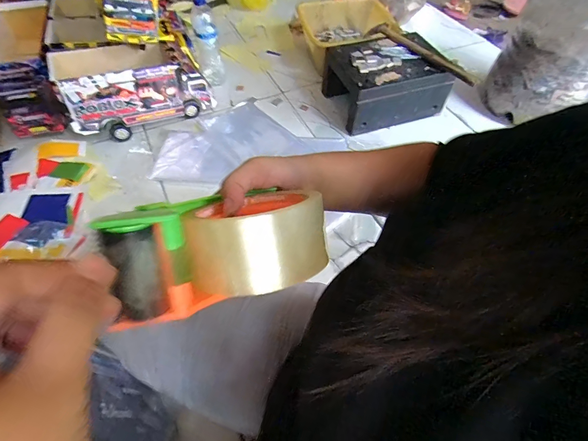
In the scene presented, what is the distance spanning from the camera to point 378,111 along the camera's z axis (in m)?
0.859

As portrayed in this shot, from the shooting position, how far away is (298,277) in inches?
7.88

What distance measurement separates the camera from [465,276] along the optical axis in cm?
32.2

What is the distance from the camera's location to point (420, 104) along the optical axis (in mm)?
882

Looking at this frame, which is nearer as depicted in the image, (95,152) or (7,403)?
(7,403)

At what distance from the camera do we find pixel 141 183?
77.7cm

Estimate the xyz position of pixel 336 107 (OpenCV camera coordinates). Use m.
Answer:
(0.116, -0.310, 0.918)

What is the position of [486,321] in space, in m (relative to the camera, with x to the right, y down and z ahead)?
(0.178, 0.093, 0.310)

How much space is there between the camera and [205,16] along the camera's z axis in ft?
2.797

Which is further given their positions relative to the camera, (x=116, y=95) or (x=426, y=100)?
(x=426, y=100)

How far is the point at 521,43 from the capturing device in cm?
83.6

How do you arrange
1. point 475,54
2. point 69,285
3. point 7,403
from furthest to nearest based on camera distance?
1. point 475,54
2. point 69,285
3. point 7,403

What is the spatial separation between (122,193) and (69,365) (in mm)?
744

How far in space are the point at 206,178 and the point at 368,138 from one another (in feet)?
1.398

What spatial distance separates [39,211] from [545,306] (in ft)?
2.872

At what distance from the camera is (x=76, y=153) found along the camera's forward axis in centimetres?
83.2

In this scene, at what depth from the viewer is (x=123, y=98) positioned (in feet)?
2.490

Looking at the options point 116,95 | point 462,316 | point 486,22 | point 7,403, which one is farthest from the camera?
point 486,22

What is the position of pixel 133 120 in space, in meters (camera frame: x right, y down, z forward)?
(-0.385, -0.241, 0.805)

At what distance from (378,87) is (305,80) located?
0.995 ft

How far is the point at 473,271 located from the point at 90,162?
82.1 cm

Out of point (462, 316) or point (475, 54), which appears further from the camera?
point (475, 54)

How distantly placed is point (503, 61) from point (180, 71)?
79.2cm
